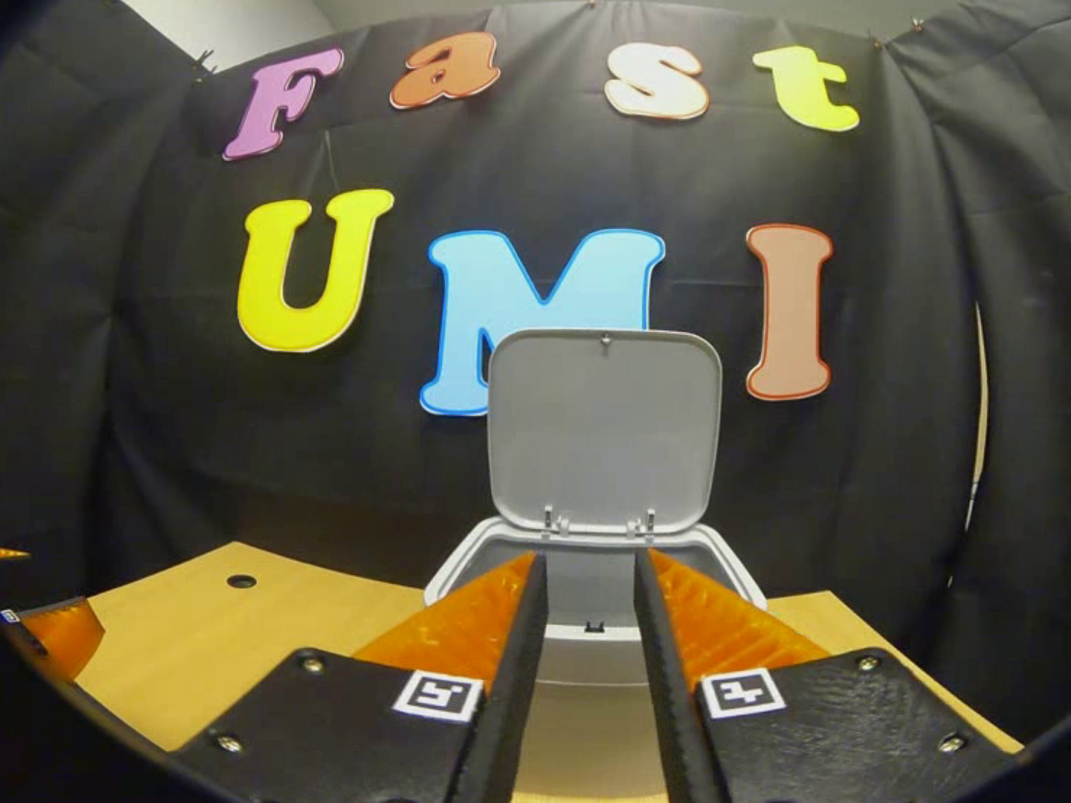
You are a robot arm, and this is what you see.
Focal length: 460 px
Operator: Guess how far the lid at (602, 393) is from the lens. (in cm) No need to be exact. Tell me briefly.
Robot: Estimated at 37 centimetres.
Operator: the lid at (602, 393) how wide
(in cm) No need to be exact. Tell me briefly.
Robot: 19 centimetres or so.
